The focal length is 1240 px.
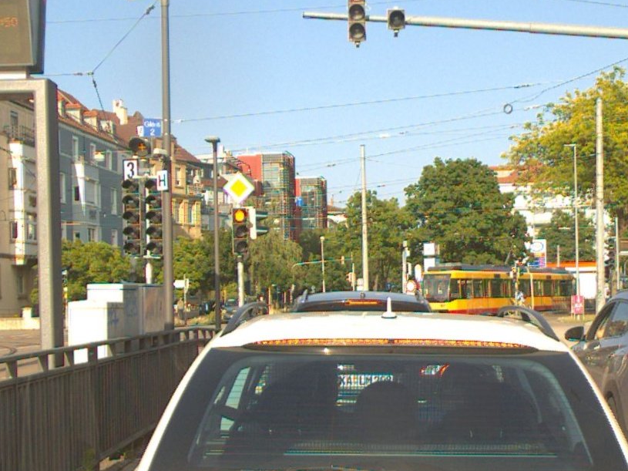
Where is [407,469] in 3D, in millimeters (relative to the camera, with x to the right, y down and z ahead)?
(245, 583, 3227)

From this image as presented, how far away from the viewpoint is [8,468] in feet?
22.8

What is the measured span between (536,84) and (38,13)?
22796mm

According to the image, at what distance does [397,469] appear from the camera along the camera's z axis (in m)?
3.28

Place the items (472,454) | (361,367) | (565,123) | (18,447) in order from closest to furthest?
(472,454)
(361,367)
(18,447)
(565,123)

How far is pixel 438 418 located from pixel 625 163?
65.9 metres

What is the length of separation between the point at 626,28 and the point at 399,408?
16.9 meters

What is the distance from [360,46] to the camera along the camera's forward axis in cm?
1913

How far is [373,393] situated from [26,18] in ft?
18.9

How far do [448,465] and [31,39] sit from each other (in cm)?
607

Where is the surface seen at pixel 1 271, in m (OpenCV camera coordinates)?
(-19.90, 2.23, 80.76)

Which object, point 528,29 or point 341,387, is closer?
point 341,387

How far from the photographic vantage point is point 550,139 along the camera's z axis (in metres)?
69.5

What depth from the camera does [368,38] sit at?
19158mm

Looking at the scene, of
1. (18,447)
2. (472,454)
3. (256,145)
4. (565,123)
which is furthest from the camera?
(565,123)

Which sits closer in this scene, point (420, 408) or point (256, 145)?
point (420, 408)

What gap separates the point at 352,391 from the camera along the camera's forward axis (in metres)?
3.47

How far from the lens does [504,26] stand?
63.2 feet

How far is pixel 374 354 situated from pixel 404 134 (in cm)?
5507

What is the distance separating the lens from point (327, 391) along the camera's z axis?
3.62 m

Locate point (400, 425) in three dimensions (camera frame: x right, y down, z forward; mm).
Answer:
(248, 515, 3526)

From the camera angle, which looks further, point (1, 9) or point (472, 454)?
point (1, 9)

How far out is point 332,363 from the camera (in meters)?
3.62
